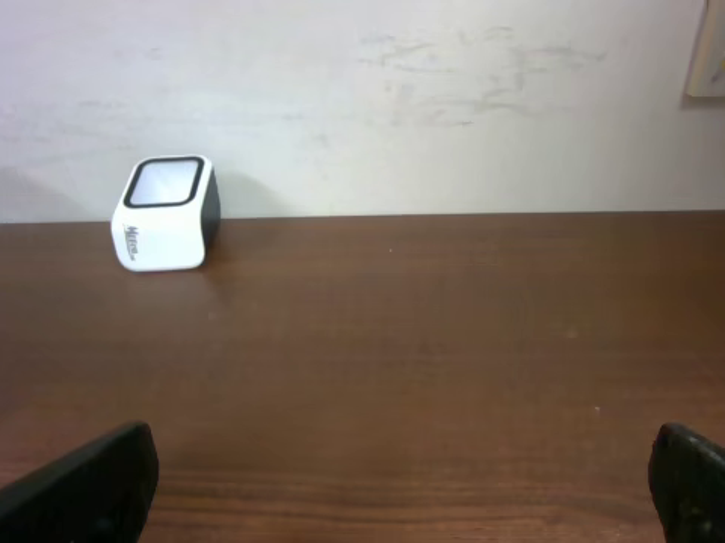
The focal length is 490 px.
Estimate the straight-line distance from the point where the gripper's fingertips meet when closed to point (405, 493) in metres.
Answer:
0.204

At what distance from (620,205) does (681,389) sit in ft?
1.095

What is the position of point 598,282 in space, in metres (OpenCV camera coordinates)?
(0.229, 0.011, 0.457)

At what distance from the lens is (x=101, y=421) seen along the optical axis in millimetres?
346

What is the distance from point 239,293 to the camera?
0.484 metres

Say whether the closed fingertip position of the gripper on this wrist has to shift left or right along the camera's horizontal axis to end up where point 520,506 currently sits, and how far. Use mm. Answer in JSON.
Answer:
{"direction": "right", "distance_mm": 80}

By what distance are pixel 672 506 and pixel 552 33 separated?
1.768ft

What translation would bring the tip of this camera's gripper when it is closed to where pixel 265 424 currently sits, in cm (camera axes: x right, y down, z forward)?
(-7.1, 6.8, 23.7)

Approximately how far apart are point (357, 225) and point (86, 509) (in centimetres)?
53.9

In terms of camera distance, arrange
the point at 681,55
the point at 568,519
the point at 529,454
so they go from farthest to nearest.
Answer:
the point at 681,55 → the point at 529,454 → the point at 568,519

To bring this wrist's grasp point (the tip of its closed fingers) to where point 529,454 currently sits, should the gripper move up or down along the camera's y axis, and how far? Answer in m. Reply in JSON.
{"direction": "down", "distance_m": 0.077}

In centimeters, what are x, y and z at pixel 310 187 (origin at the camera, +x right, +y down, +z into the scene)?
(-6.4, -10.5, 62.2)

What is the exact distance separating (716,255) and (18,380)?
2.142 feet

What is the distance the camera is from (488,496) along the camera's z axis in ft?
0.885

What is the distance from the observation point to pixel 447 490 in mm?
276

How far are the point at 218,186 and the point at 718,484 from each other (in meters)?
0.625

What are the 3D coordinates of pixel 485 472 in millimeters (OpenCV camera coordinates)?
(73, 119, 284)

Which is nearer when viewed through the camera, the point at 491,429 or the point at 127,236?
the point at 491,429

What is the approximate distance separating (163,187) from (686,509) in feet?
1.799

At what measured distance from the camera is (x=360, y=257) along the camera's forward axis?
0.535 meters

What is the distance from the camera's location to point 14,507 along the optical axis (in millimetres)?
67

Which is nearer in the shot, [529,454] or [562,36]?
[529,454]

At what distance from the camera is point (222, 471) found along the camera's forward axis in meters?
0.302

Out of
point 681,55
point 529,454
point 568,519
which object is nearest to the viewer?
point 568,519

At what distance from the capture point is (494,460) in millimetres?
290

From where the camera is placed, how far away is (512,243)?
1.768ft
